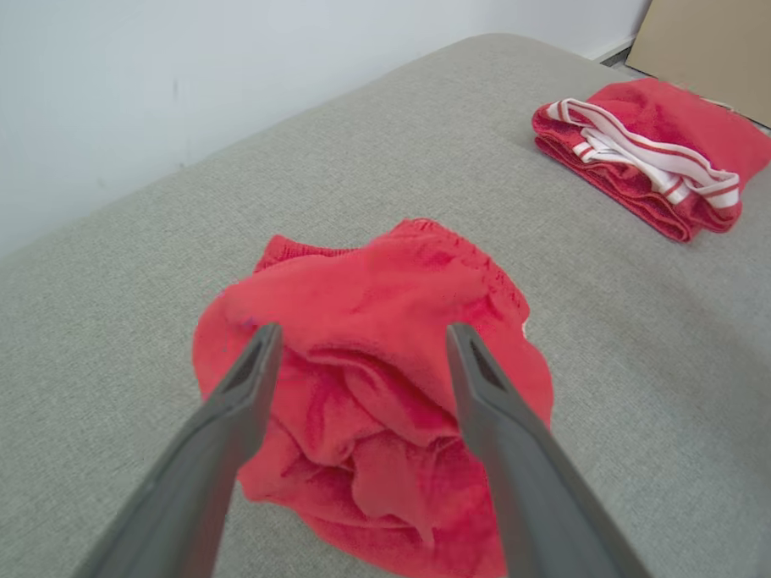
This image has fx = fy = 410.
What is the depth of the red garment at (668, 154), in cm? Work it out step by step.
Actual size ~ 12.9 cm
Opposite edges: (576, 99), (739, 197)
Size in the image = sqrt((739 - 576)**2 + (197 - 99)**2) = 190 px
Depth = focal length * actual size / size in the image = 410 * 12.9 / 190 = 27.8 cm
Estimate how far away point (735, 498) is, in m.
0.200
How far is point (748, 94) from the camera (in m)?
1.033
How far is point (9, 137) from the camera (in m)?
0.368
